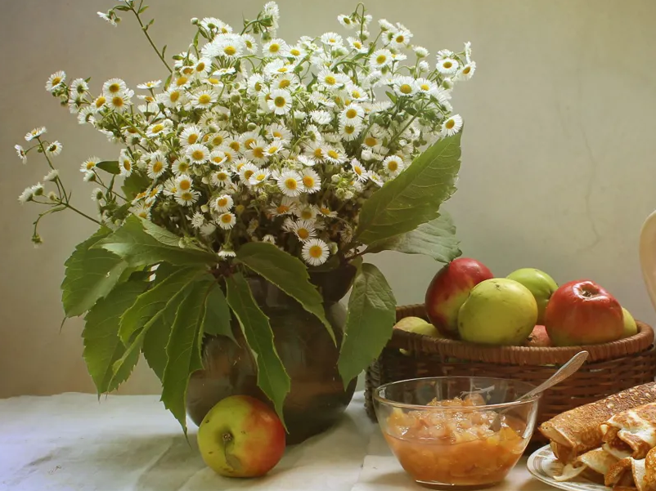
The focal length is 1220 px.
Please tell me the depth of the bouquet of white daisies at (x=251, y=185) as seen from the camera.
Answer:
around 907 millimeters
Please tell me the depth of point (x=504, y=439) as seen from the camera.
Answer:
around 913 millimeters
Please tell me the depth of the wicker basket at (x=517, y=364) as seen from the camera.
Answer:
around 1009 millimeters
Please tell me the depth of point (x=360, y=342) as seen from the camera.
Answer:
around 960 millimeters
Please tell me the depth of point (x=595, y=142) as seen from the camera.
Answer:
around 1239 millimeters
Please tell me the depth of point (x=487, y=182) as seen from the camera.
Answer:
around 1248 millimeters
